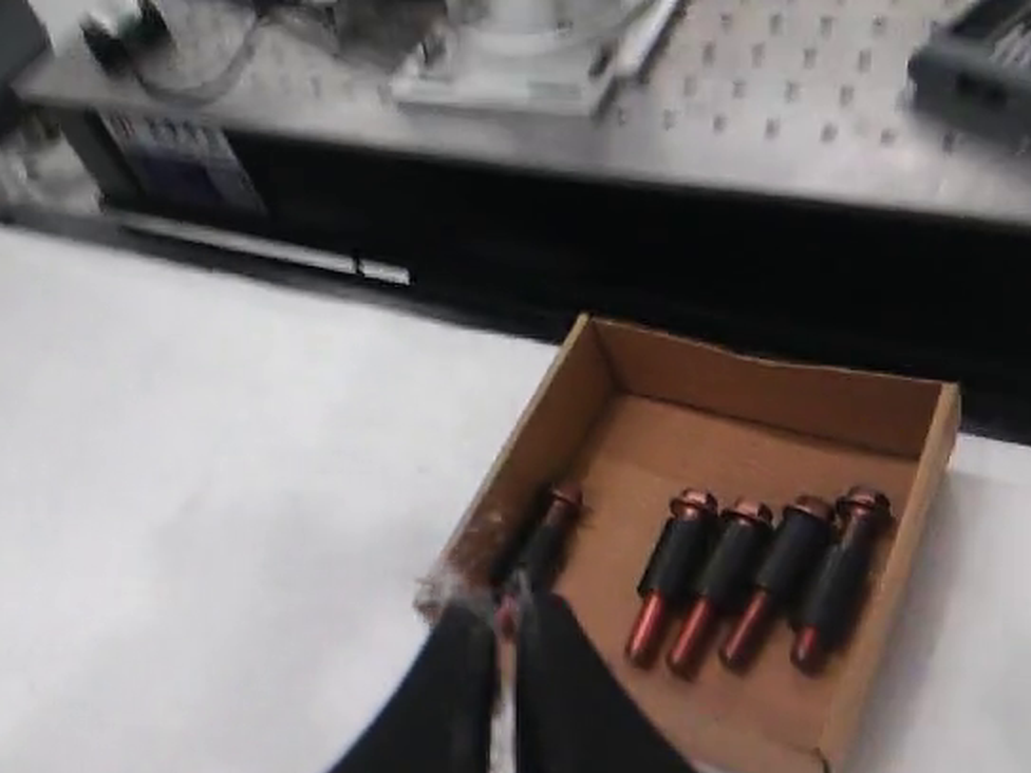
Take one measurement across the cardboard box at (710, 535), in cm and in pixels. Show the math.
Physical size ≈ 16.4 cm
Opposite edges: (496, 462), (898, 600)
Size in the image = sqrt((898 - 496)^2 + (600 - 462)^2) = 425 px
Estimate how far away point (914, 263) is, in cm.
43.2
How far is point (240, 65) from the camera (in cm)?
63.6
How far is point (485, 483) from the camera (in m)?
0.398
